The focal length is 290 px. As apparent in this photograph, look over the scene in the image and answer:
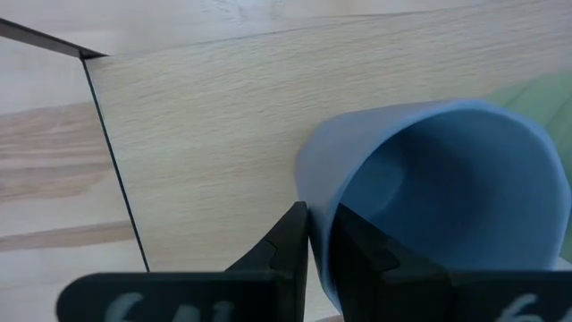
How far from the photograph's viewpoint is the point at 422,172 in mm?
156

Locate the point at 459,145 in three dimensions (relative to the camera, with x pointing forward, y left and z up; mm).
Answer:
(127, -76, 8)

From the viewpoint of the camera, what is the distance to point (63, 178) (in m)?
0.196

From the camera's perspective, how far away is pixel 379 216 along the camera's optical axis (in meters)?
0.167

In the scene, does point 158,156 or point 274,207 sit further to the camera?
point 274,207

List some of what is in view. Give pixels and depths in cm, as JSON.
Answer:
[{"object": "blue-grey mug", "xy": [439, 197], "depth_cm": 14.8}]

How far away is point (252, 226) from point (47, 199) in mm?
143

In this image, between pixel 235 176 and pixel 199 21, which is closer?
pixel 199 21

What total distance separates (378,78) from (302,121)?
0.066m

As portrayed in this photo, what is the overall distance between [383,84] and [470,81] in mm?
74

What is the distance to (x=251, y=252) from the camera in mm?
68

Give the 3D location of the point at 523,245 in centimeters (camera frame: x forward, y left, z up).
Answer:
(11.2, -9.1, -3.2)

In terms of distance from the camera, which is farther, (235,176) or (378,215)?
(235,176)

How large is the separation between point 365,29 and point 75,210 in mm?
243

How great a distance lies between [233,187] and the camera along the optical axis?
0.709 ft

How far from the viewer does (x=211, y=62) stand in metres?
0.195

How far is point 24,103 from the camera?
0.182 m

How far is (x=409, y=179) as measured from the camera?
16.3cm
